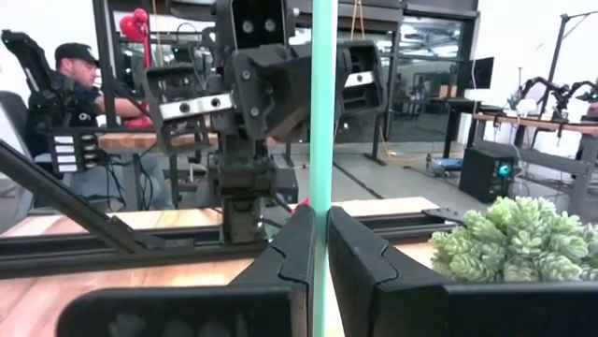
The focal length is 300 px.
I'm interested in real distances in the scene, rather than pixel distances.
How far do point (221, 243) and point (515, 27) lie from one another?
16.623ft

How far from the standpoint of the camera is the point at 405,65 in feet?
15.666

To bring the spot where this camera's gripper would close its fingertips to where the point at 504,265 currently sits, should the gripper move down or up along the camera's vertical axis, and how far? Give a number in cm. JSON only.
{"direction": "down", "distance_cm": 5.4}

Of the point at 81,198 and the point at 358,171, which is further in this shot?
the point at 358,171

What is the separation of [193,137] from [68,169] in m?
1.528

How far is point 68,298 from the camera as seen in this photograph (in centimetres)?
32.4

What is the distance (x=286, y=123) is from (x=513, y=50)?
16.509 feet

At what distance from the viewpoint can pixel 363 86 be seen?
0.248m

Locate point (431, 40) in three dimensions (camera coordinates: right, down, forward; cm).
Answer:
(214.7, -201.0, 481.4)

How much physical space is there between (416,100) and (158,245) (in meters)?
5.057

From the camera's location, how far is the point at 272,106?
20.0 centimetres

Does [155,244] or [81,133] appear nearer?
[155,244]

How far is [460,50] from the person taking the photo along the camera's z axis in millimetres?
4858

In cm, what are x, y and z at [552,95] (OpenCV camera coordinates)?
(252.1, -69.5, 295.3)

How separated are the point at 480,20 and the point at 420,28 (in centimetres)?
89.1

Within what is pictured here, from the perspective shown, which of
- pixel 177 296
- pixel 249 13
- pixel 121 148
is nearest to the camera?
pixel 177 296

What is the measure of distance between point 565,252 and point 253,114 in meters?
0.227

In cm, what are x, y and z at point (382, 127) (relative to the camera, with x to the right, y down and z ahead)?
(138.7, -62.9, 491.5)

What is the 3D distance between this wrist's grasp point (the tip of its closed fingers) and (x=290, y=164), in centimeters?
369.4

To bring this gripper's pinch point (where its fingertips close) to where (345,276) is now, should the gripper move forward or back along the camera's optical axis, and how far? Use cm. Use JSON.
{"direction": "back", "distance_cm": 2.7}

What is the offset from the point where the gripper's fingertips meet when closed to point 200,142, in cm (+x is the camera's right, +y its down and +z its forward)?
(-7.4, -3.4, 9.0)

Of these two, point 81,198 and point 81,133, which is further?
point 81,133

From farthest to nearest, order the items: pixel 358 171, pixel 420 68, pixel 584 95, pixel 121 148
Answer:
pixel 420 68 > pixel 358 171 > pixel 584 95 > pixel 121 148

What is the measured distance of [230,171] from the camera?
0.371 meters

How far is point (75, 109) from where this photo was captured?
138.6cm

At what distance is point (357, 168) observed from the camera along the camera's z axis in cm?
379.4

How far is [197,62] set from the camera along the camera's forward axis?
0.201 meters
